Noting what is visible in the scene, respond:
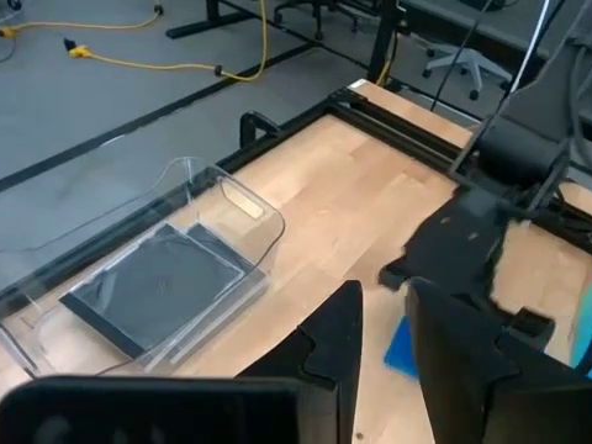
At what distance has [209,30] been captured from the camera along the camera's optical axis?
3.190 m

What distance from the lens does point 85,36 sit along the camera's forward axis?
112.74 inches

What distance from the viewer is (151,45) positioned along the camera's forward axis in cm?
291.7

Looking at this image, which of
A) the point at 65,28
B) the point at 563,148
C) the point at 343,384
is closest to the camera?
the point at 343,384

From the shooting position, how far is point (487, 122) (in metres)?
0.341

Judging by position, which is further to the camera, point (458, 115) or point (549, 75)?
point (458, 115)

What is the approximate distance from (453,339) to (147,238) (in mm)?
486

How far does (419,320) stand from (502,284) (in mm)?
535

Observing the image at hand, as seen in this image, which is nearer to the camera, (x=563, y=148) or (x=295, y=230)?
(x=563, y=148)

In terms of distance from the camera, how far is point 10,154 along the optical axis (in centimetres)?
198.7

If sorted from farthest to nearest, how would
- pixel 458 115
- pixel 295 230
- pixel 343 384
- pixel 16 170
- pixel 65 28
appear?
pixel 65 28 → pixel 458 115 → pixel 16 170 → pixel 295 230 → pixel 343 384

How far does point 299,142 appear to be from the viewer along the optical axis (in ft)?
2.376

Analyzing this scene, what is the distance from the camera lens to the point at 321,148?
0.720m

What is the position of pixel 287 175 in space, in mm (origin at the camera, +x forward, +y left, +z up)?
(660, 11, 76)

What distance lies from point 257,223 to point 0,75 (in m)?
2.581

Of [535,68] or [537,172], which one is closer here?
[537,172]

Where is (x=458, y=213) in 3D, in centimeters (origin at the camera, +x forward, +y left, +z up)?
(32.9, -13.8, 0.7)

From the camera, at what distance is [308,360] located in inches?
2.44

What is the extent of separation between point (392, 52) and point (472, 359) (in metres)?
2.485

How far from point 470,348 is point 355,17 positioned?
3933 millimetres

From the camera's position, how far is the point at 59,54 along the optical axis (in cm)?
266.5

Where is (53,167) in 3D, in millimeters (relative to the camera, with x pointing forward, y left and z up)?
(1969, 1122, 255)

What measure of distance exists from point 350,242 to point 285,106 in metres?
2.115
